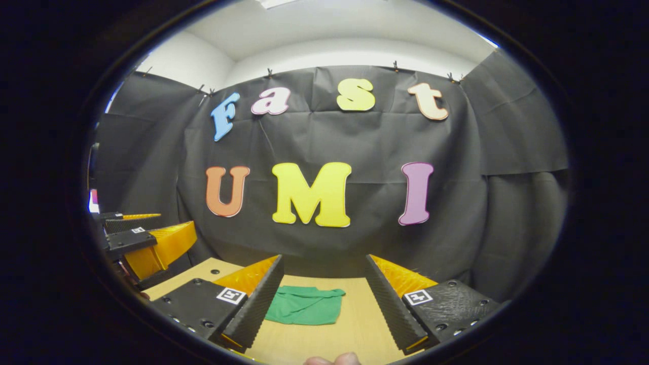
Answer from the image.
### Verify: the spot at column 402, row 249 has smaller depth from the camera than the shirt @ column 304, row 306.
nope

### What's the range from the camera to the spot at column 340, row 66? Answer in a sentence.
The distance from the camera to the spot at column 340, row 66 is 73.5cm.

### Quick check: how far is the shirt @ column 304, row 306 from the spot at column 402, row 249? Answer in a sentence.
Measured in 3D, the distance from the shirt @ column 304, row 306 to the spot at column 402, row 249 is 53.2cm.

